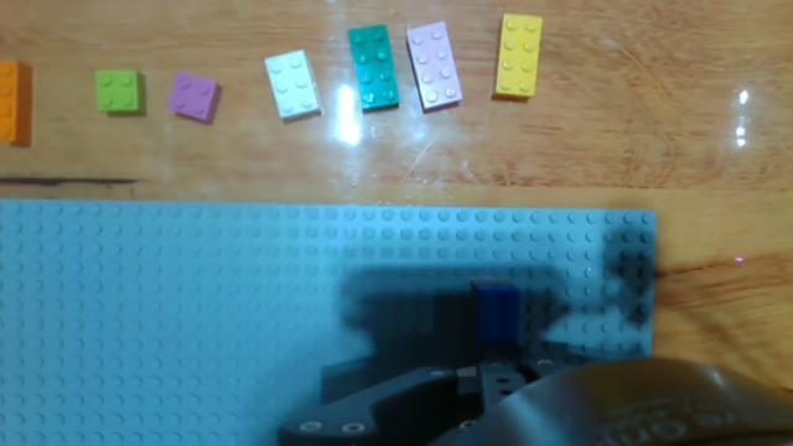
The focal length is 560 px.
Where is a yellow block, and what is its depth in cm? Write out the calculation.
Pixel: (522, 26)
Edges: (500, 54), (538, 57)
Span in the image = sqrt((538 - 500)**2 + (57 - 54)**2) = 38 px
True span ~ 1.6 cm
Distance from the camera = focal length * true span / span in the image = 560 * 1.6 / 38 = 23.6 cm
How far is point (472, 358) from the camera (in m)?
0.240
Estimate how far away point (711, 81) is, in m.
0.246
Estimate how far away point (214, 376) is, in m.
0.235
